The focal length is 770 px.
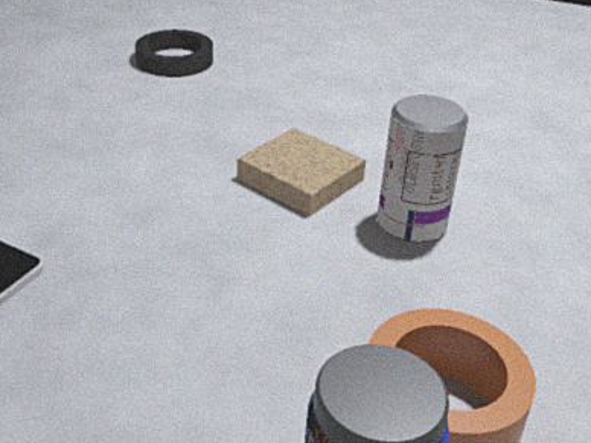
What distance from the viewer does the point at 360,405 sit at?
0.360 m

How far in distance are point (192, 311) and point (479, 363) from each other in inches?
8.80

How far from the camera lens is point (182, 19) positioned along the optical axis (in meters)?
1.129

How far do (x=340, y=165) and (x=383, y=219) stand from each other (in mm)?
83

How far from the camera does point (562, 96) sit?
0.975 metres

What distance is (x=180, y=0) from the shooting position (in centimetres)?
119.1

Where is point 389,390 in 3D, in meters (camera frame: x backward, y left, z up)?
(-0.368, -0.044, -0.079)

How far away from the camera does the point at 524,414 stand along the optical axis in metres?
0.496

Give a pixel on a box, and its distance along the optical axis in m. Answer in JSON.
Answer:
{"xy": [300, 171], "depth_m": 0.751}

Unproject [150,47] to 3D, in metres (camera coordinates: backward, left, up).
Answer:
(-1.010, 0.196, 0.234)

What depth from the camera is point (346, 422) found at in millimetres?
351

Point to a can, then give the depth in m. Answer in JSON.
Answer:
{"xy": [421, 166], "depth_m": 0.659}

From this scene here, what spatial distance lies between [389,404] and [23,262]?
0.396 metres

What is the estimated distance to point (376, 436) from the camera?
0.346m

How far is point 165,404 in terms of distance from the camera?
21.35 inches

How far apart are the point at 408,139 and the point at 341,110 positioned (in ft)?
0.905
